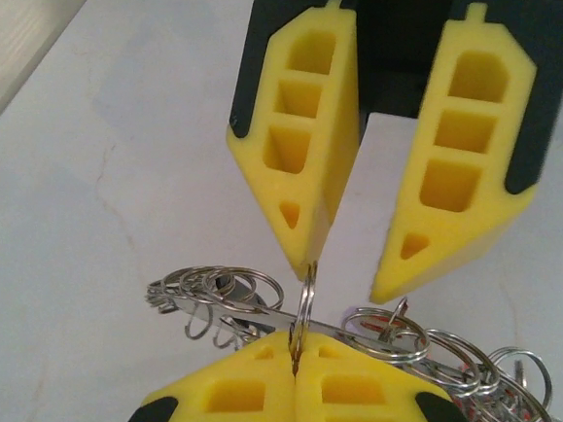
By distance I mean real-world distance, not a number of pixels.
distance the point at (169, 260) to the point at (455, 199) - 11.3 inches
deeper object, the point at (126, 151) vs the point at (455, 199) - the point at (126, 151)
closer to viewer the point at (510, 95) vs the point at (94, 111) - the point at (510, 95)
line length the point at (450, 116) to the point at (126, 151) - 15.8 inches
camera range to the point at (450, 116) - 3.2 inches
